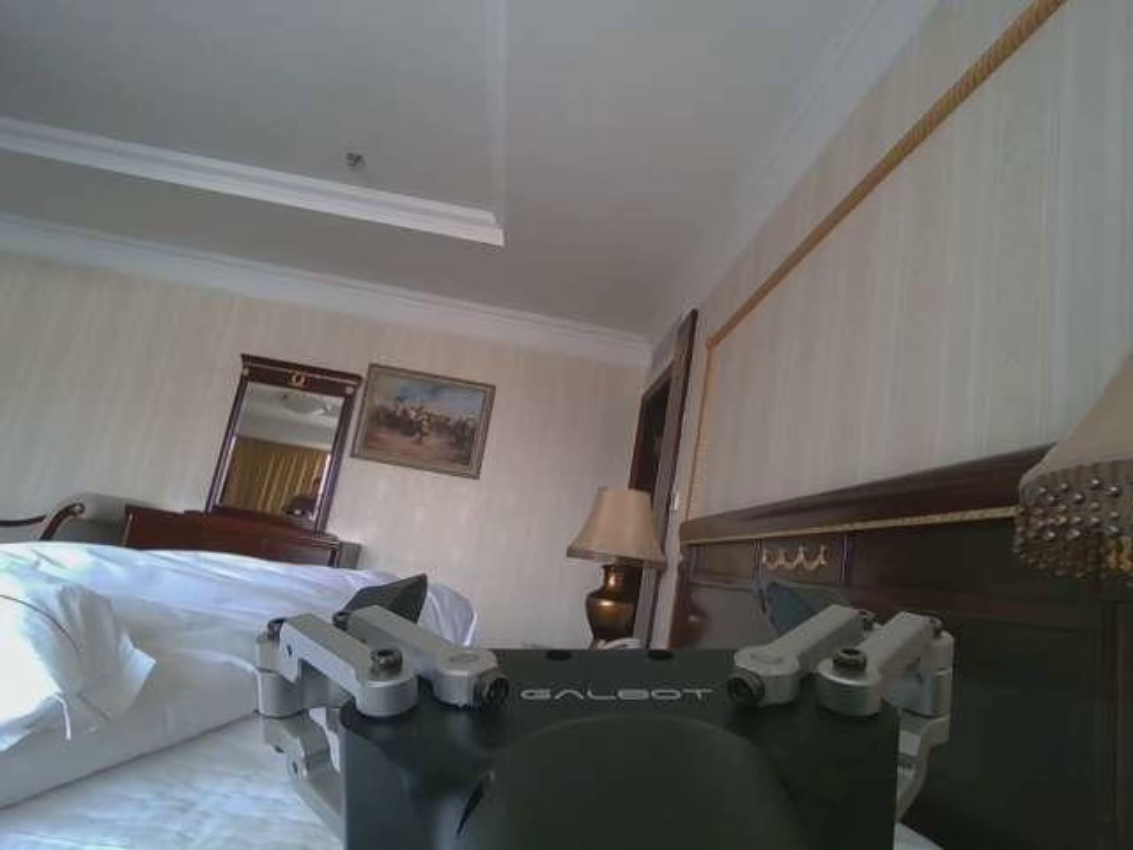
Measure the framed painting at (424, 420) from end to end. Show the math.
Real span ≈ 75.3 cm
Edges: (361, 409), (485, 432)
Span in the image = √((485 - 361)² + (432 - 409)²) = 126 px
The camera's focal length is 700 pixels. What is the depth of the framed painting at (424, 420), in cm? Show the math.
Depth = focal length · real span / span in the image = 700 · 75.3 / 126 = 418.3 cm
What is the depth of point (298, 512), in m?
4.003
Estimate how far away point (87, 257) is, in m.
4.189
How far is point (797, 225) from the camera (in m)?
2.056
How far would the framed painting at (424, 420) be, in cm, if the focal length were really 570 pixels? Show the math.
Depth = focal length · real span / span in the image = 570 · 75.3 / 126 = 340.6 cm
